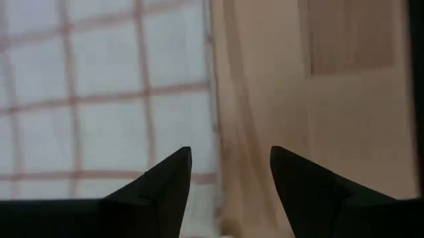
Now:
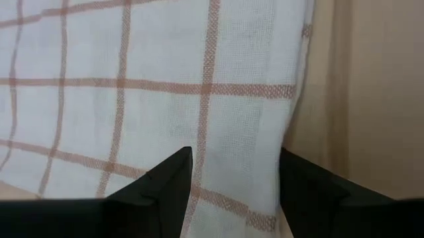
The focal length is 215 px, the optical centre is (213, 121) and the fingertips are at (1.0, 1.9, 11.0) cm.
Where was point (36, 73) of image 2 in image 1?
out of view
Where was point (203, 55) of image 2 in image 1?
[137, 64]
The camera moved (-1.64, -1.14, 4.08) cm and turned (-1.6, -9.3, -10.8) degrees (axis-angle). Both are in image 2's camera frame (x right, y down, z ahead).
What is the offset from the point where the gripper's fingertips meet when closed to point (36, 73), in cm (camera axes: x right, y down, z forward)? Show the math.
Same point in image 1: out of view, so can't triangulate
Estimated depth ~ 17.7 cm
Right of the camera ~ -14.8 cm
Down from the camera ~ -4.0 cm
From the fingertips = (right, down, depth) - fingertips = (-14.8, -4.0, 17.7) - (1.0, 1.9, 11.0) = (-15.8, -5.9, 6.7) cm
Would the fingertips close on that exact spot? no
